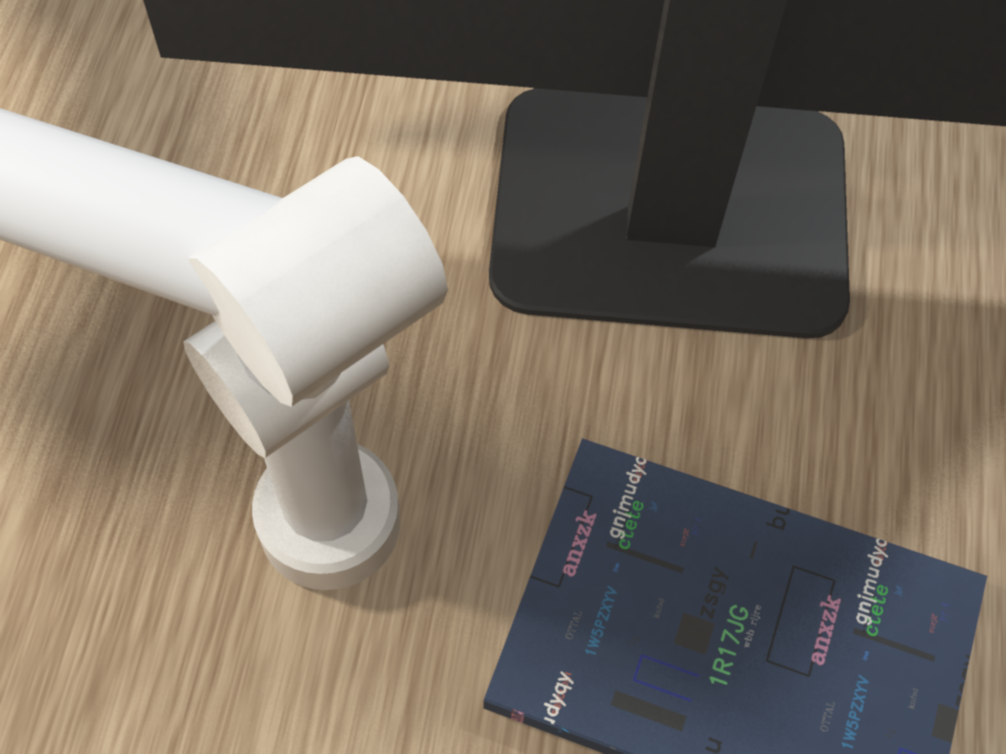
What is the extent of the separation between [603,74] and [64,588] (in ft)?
1.333

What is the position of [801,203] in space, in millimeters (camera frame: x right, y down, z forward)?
(187, -109, 853)

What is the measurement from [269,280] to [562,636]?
1.142 ft

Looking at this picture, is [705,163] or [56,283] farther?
[56,283]

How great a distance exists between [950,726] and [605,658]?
0.179m

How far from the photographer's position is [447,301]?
32.59 inches

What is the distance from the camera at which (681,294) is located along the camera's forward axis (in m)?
0.821

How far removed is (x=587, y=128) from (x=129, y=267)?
1.531 ft

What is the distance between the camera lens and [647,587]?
728mm

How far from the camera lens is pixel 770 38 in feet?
2.196

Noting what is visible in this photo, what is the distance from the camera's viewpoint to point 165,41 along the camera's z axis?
2.466 feet

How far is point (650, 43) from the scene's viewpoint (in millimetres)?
719

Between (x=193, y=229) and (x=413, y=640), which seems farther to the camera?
(x=413, y=640)

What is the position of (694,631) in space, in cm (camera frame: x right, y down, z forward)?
(10.1, 13.4, 71.7)

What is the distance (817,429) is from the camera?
79.3 centimetres

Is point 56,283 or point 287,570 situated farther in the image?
point 56,283

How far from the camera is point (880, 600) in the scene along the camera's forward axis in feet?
2.385

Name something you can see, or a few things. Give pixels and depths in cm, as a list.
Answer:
- monitor [690, 135]: 74.2 cm
